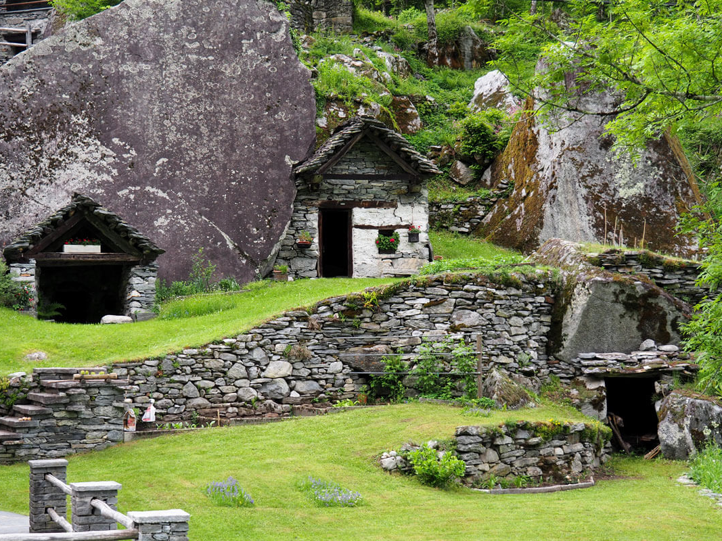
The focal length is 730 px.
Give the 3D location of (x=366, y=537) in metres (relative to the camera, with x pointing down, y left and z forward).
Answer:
(3.03, -0.06, 8.25)

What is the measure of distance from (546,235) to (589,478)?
11489 mm

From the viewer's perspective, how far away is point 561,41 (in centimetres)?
916

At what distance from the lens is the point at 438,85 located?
3319 centimetres

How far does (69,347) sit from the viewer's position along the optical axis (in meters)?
15.0

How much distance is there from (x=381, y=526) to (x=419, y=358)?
743 centimetres

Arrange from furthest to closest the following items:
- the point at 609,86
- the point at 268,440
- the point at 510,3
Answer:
the point at 510,3
the point at 268,440
the point at 609,86

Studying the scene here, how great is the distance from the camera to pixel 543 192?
2370 cm

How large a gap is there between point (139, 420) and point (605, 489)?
27.6 feet

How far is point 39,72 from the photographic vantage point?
2076 cm

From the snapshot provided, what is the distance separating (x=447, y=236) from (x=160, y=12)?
11.8 metres

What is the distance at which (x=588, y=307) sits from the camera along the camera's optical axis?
56.2 feet

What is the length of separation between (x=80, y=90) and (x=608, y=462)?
17.2 m

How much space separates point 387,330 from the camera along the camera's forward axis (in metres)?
16.5

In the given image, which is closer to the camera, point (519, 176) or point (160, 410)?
point (160, 410)

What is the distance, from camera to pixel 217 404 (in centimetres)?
1457

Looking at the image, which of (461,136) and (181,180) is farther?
(461,136)

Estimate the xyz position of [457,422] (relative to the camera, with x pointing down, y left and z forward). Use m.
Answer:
(2.67, -1.70, 12.83)

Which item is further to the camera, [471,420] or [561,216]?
[561,216]

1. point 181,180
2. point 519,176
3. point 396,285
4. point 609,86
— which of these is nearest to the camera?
point 609,86

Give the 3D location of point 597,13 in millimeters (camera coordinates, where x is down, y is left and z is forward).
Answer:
(-4165, -3828, 11887)

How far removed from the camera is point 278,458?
11.6 m

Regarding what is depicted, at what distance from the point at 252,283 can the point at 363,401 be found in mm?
6610
